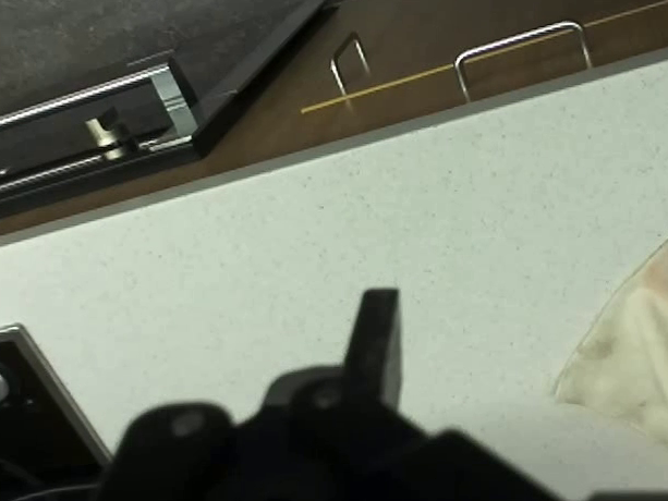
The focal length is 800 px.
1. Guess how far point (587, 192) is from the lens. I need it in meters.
I'd estimate 0.554 m.
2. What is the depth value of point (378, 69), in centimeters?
I'd say 79.8 cm.
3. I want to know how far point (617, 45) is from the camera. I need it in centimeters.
It's roughly 55.8 cm from the lens.
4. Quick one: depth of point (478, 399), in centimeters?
67.4 cm.
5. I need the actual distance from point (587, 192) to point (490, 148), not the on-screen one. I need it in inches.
Roughly 3.0 in.
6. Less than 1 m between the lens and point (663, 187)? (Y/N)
Y.
